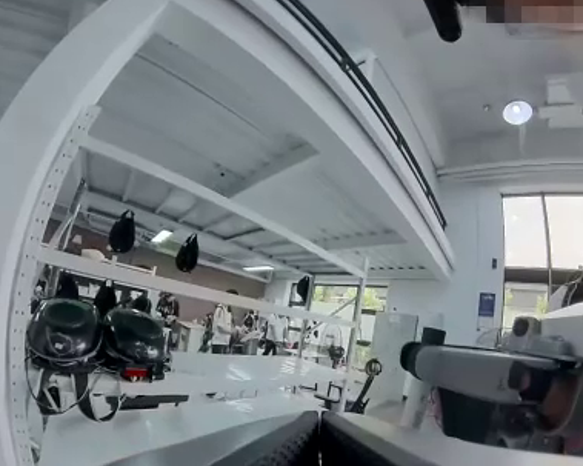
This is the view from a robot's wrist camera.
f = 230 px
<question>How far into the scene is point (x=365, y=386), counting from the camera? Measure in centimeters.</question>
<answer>186.4 centimeters.</answer>
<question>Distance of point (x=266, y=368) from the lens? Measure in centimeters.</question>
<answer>139.1 centimeters.</answer>
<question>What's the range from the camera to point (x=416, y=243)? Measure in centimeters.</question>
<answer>285.6 centimeters.</answer>
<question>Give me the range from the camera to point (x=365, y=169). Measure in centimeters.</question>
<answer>190.7 centimeters.</answer>
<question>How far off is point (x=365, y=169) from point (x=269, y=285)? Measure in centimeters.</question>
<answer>382.6 centimeters.</answer>
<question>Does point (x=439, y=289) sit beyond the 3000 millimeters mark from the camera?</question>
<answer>Yes.</answer>
